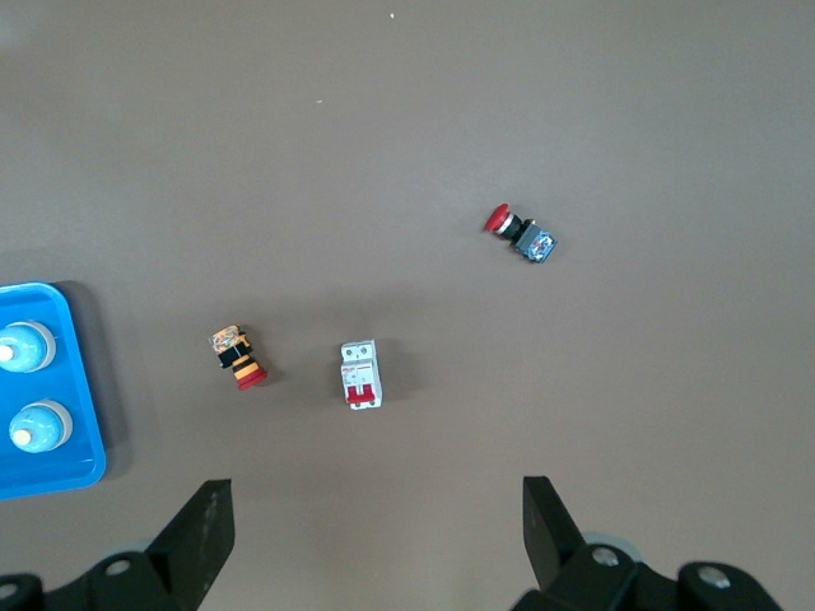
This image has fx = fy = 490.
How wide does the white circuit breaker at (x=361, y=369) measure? About 3.9 centimeters
